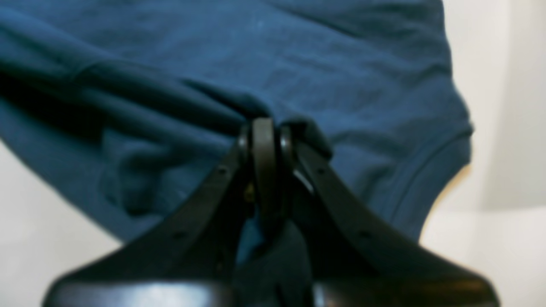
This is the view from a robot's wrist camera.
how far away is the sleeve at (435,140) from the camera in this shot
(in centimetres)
Approx. 18.0 cm.

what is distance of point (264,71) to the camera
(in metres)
Approx. 0.189 m.

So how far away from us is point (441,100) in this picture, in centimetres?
Approx. 19.5 cm.

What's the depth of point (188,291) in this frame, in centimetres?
Approx. 3.5 cm.

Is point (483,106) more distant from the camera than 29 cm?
No.

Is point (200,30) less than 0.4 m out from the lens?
Yes.

